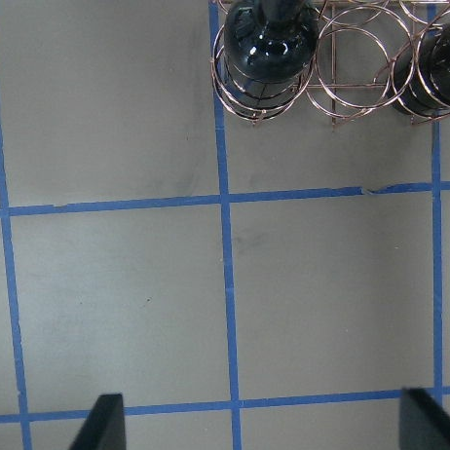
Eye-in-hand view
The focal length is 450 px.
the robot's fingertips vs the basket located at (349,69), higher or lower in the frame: Lower.
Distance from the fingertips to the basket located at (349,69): 42.4 cm.
